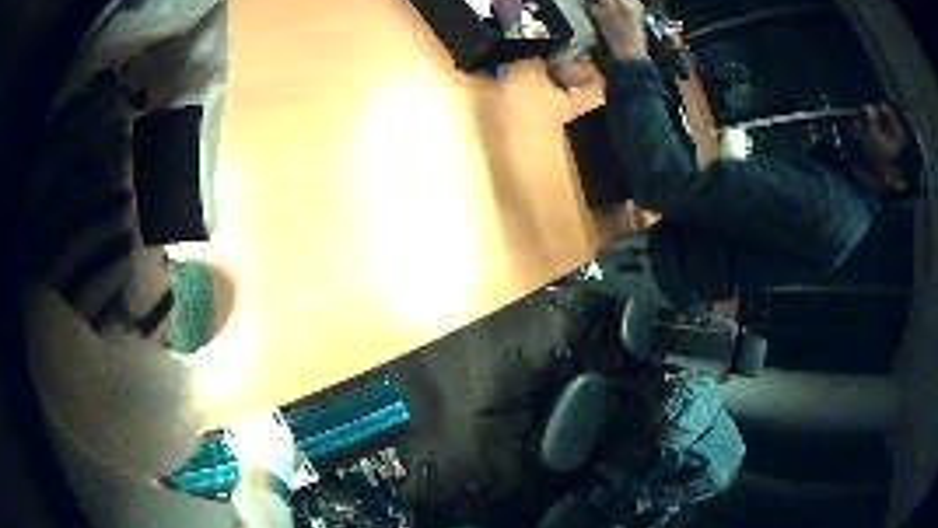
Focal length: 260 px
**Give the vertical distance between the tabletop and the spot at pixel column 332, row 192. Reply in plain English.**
Relative to the tabletop, the height of the spot at pixel column 332, row 192 is 0.0 cm.

